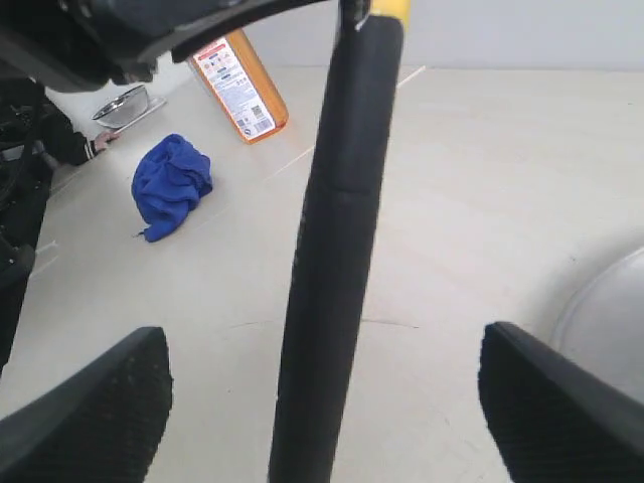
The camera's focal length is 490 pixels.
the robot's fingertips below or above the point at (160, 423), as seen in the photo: above
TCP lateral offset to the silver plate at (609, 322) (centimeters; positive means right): 15.7
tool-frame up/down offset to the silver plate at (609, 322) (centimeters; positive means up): -7.3
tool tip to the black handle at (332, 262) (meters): 0.026
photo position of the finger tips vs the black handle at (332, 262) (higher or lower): lower
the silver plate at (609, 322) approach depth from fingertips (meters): 0.134
